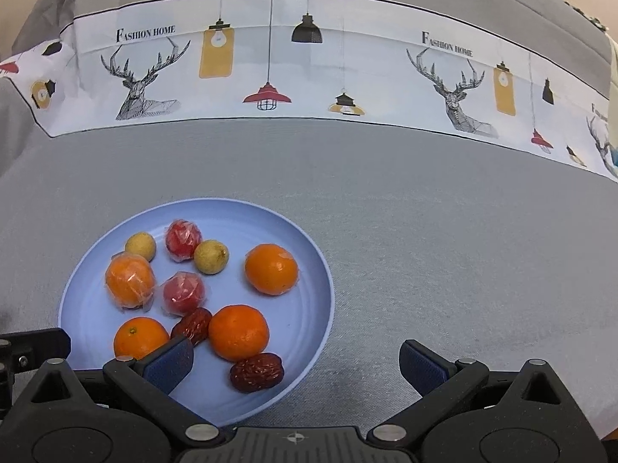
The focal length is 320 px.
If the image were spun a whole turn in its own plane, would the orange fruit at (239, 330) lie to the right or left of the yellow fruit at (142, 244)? right
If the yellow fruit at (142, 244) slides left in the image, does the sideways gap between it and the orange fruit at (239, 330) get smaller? no
